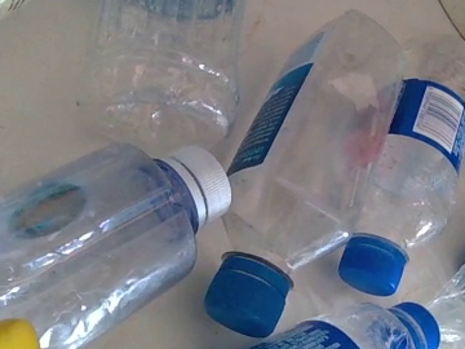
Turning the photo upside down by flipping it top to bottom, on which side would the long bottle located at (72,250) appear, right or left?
left
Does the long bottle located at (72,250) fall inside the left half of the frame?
yes
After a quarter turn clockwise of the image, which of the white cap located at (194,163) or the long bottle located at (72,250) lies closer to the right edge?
the white cap
